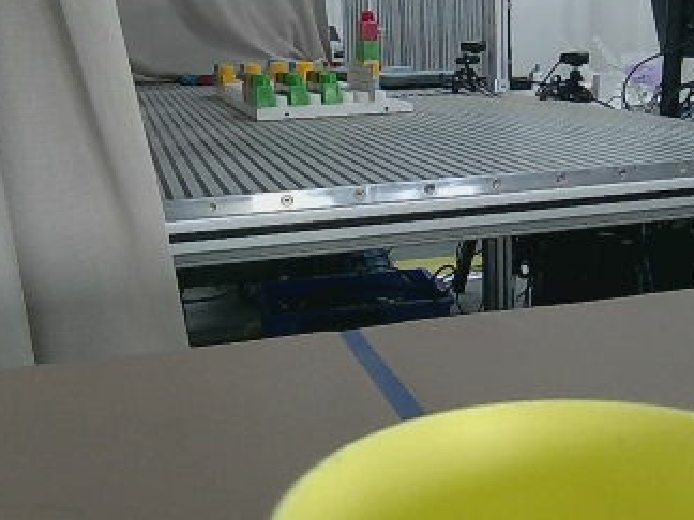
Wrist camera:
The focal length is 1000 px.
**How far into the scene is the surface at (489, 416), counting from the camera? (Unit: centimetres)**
Somewhere near 15.5 cm.

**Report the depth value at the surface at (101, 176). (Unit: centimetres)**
Somewhere near 95.9 cm.

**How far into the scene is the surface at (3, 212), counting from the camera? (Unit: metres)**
Looks like 0.927 m.

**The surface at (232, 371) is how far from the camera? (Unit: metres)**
The surface at (232, 371) sits about 0.437 m away.

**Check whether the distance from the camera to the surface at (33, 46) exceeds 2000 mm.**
No.

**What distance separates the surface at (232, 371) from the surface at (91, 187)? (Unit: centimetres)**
~56.6 cm

